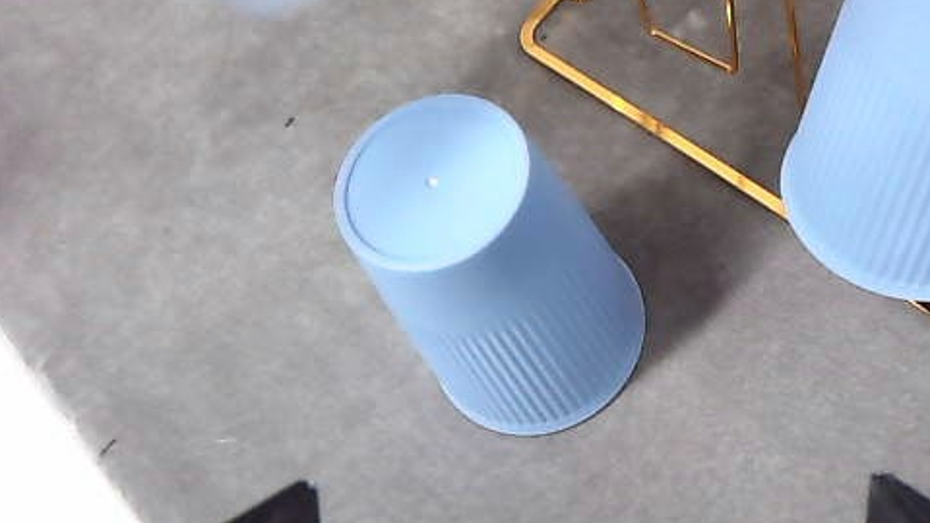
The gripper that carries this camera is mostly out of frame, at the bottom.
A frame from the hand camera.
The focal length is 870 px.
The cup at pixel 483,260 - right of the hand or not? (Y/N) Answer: N
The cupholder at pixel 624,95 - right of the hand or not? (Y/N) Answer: Y
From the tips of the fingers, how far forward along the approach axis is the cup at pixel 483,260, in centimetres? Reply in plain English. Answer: The approach-axis offset between the TCP and the cup at pixel 483,260 is 11.1 cm.
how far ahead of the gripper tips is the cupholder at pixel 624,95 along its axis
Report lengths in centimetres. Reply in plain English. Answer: The forward distance from the fingertips along the tool axis to the cupholder at pixel 624,95 is 26.6 cm.
